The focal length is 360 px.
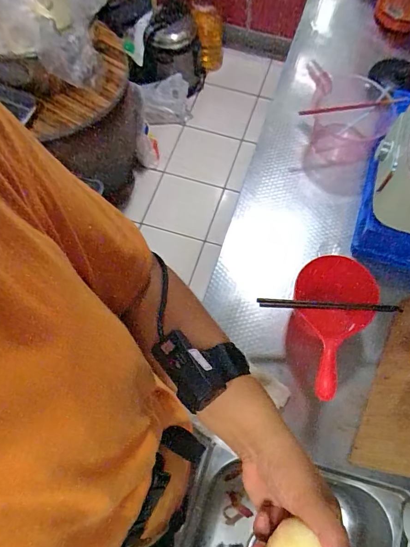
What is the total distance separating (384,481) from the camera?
0.501 meters

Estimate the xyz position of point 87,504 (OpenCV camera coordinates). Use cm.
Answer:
(-8.3, 16.6, 22.5)

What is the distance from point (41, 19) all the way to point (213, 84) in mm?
1168

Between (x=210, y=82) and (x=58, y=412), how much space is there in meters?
2.226

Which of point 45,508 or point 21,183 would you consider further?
point 21,183

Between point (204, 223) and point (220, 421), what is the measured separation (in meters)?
1.702

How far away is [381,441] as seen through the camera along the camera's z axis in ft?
1.592

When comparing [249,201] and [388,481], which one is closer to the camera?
[388,481]

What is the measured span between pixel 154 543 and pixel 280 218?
64.9cm

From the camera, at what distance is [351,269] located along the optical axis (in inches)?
23.89

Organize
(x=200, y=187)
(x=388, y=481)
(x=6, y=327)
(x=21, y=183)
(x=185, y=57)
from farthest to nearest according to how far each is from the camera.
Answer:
(x=185, y=57) > (x=200, y=187) > (x=388, y=481) > (x=21, y=183) > (x=6, y=327)

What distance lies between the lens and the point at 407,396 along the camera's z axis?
498 millimetres

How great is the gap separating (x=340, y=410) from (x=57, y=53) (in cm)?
118.8

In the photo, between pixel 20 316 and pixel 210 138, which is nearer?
pixel 20 316

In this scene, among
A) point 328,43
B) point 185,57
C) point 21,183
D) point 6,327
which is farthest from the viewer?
point 185,57

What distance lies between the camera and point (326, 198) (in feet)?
2.623

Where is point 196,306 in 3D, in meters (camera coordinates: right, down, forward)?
(-0.005, 0.040, 0.347)

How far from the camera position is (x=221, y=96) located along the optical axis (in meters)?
2.148

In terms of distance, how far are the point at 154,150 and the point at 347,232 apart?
116.6 centimetres

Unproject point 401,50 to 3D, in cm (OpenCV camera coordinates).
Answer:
(50.9, -52.4, 104.5)

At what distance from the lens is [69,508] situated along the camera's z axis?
8.27 inches

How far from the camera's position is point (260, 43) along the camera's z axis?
2.175 m

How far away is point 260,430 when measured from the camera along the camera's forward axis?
27.9cm
